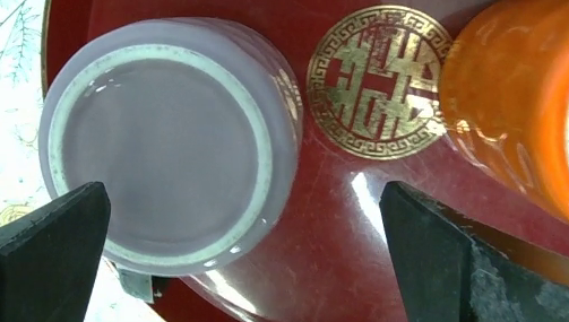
Work out whether the spot at pixel 63,130 or the spot at pixel 19,170 is the more distant one.
Answer:
the spot at pixel 19,170
Is the spot at pixel 353,144 nearer than 0.17 meters to the camera or not?
Answer:
no
Say the depth of the spot at pixel 25,318.
Answer:
0.094 meters
